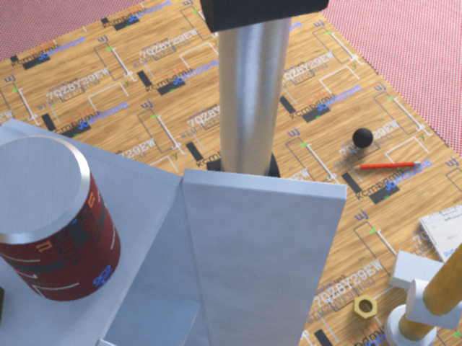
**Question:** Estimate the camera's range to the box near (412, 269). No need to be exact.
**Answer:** 40 in

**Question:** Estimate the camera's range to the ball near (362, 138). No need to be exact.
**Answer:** 46 in

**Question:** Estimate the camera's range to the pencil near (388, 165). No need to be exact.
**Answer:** 46 in

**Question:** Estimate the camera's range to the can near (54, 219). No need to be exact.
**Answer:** 13 in

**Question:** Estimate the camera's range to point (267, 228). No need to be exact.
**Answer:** 20 in

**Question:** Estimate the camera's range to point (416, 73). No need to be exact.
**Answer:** 92 in

